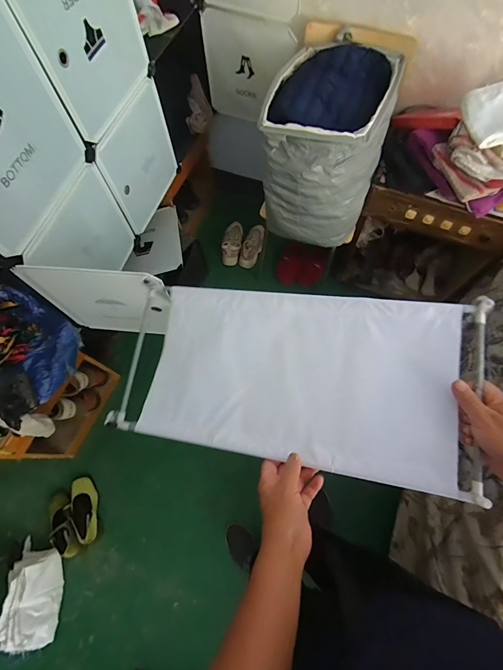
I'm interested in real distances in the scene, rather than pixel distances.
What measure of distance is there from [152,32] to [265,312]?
44.02 inches

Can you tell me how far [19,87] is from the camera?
2.070 feet

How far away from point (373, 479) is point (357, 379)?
0.491 ft

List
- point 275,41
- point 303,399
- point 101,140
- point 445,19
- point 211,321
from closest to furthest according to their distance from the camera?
point 303,399 → point 211,321 → point 101,140 → point 445,19 → point 275,41

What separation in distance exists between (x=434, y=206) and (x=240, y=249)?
93.7cm

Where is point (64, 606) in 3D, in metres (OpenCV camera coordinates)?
(-0.717, 1.041, 1.225)

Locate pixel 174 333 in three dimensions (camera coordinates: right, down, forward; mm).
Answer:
(-149, -2, 618)

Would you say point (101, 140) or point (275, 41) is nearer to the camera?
point (101, 140)

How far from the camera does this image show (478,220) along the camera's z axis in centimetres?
106.8

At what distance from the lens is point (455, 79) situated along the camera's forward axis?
3.605 ft

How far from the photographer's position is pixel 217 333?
0.599 m

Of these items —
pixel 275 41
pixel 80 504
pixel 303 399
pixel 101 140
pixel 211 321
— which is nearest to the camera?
pixel 303 399

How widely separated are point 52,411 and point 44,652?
2.893 feet

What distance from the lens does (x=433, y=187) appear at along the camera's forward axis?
41.40 inches

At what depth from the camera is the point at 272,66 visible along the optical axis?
1195mm

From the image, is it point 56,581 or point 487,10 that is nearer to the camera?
point 487,10

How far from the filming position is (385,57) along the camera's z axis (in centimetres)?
104.5

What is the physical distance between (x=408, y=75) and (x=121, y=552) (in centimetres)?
215.2

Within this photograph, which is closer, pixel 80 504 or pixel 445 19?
pixel 445 19

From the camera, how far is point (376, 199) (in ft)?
3.731

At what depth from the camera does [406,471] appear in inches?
18.33

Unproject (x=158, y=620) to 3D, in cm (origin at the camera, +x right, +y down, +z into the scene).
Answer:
(-34.5, 105.8, 118.4)

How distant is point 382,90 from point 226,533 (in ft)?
5.365
